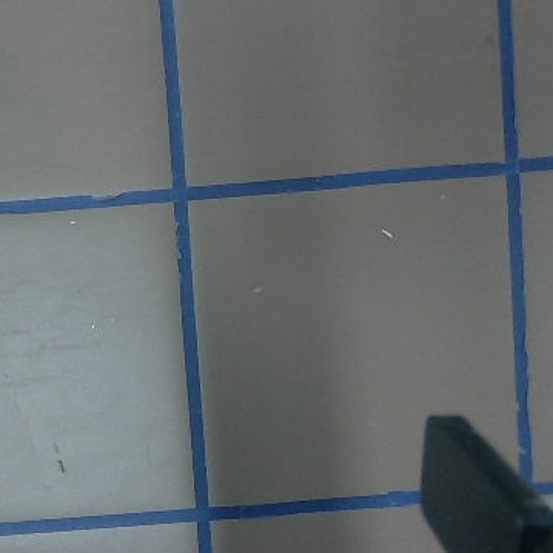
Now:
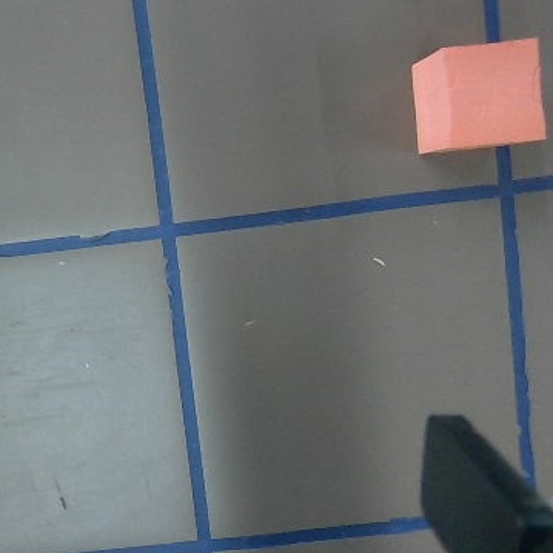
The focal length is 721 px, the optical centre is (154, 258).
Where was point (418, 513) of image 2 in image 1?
[412, 490]
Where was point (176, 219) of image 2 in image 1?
[188, 183]
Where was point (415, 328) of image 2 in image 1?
[419, 301]
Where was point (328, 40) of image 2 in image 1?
[345, 14]
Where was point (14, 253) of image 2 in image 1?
[25, 210]
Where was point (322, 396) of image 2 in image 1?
[326, 366]
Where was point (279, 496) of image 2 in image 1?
[279, 466]
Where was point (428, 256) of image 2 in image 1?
[435, 230]
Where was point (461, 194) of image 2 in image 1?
[468, 171]
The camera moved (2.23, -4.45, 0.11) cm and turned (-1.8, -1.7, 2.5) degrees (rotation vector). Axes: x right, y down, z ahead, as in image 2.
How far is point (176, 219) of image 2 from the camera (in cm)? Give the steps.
Same point in image 1: (188, 183)
Lens distortion: small
Without the rotation = (188, 183) rotated by (1.8, 1.7, -2.5) degrees = (206, 158)
Disparity in y = 158 − 219 = -61 px
Pixels from centre = 158 − 258 = -100 px
Depth = (focal length × move down − pixels from centre × move ahead) ÷ disparity = (721 × (-4.45) − (-100) × 0.11) ÷ (-61) = (-3208.45 − (-11)) ÷ (-61) = -3197.45 ÷ (-61) = 52.4 cm
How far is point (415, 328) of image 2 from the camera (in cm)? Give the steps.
Same point in image 1: (419, 301)
Lens distortion: small
Without the rotation = (419, 301) rotated by (1.8, 1.7, -2.5) degrees = (444, 266)
Disparity in y = 266 − 328 = -62 px
Pixels from centre = 266 − 258 = 8 px
Depth = (focal length × move down − pixels from centre × move ahead) ÷ disparity = (721 × (-4.45) − 8 × 0.11) ÷ (-62) = (-3208.45 − 0.88) ÷ (-62) = -3209.33 ÷ (-62) = 51.8 cm
